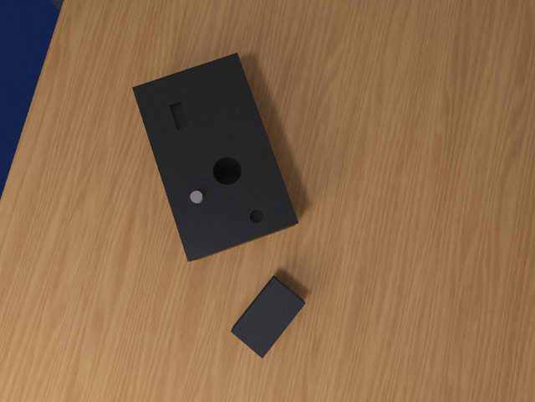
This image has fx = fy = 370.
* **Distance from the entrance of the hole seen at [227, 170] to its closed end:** 5.3cm
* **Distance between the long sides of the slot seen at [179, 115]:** 1.2cm
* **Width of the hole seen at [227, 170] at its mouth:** 2.9cm
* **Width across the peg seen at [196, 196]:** 1.2cm
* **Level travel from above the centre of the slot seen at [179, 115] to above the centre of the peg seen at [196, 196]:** 8.8cm
